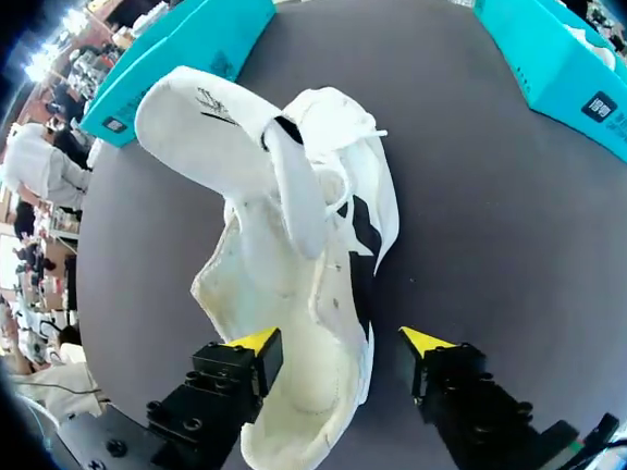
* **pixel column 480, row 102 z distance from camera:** 18 centimetres
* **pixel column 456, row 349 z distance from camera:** 7 centimetres
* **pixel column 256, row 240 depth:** 11 centimetres
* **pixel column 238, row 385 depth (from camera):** 6 centimetres
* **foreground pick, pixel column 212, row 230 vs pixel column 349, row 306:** pixel column 349, row 306
